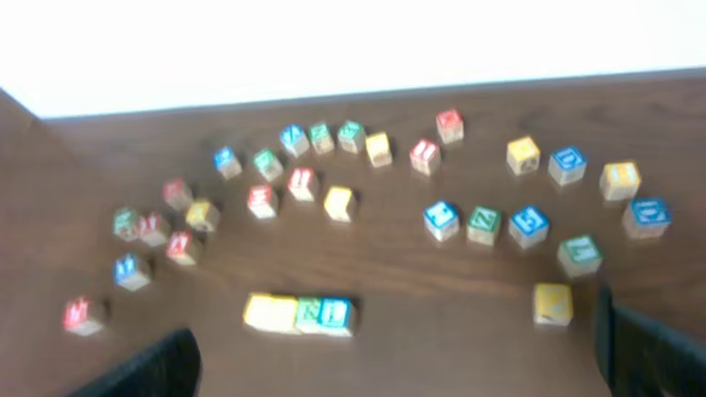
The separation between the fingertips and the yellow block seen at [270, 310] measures 0.378 metres.
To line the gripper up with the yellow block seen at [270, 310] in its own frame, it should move 0.129 metres left and 0.220 metres down.
